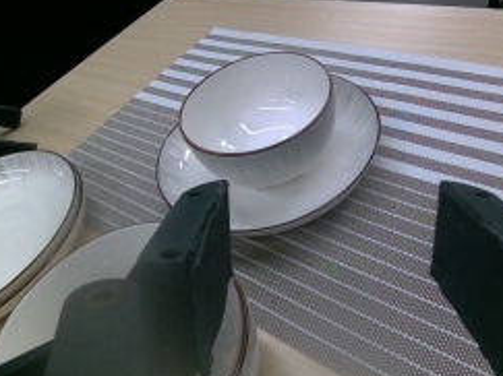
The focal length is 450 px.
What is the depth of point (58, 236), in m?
0.322
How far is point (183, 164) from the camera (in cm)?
37.7
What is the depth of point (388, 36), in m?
0.474
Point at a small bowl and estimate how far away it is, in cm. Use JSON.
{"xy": [255, 116], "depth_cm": 35.7}
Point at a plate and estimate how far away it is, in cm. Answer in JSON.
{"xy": [274, 209], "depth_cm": 33.3}
